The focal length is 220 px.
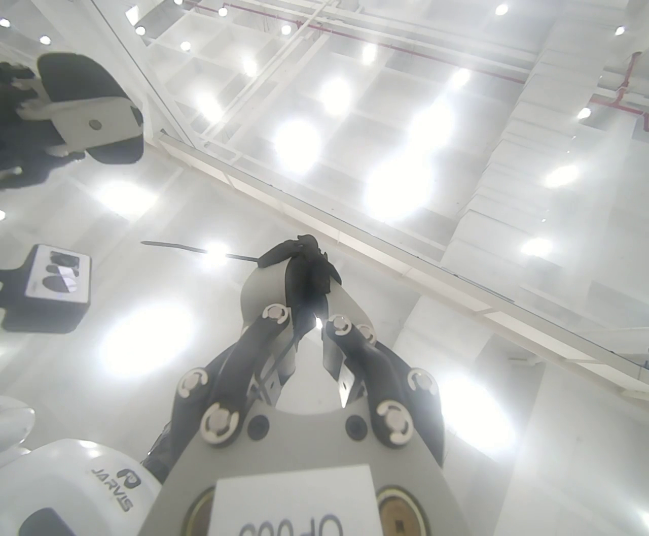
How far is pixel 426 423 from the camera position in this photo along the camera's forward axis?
70mm

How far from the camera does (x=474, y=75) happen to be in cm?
374.5

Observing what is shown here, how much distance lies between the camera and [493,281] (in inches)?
89.39

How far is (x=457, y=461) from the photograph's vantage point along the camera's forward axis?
9.276 ft

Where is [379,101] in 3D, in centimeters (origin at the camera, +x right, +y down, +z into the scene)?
(118.2, -291.0, 399.4)

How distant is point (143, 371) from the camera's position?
126.67 inches

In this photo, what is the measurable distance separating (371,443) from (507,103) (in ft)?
17.636

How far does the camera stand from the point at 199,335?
10.938ft

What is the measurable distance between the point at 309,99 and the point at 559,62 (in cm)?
369.1

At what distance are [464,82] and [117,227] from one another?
6261 mm

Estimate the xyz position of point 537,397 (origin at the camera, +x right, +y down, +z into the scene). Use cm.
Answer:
(268.2, 155.9, 268.8)

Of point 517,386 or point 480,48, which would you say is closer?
point 517,386

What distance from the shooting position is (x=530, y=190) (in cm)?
267.5

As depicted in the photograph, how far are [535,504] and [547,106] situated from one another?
4684mm

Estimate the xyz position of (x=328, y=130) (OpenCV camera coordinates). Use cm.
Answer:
(28.1, -227.4, 379.6)

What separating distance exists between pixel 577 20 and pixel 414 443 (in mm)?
6255

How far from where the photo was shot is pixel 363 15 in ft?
13.286

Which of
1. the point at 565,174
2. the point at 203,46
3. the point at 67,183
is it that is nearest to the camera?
the point at 565,174

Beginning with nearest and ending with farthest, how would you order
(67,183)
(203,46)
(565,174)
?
(565,174) < (67,183) < (203,46)

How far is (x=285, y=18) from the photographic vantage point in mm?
4272

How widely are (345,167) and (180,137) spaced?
7.821 ft

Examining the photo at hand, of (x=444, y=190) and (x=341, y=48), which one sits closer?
(x=444, y=190)

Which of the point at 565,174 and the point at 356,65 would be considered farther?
the point at 356,65
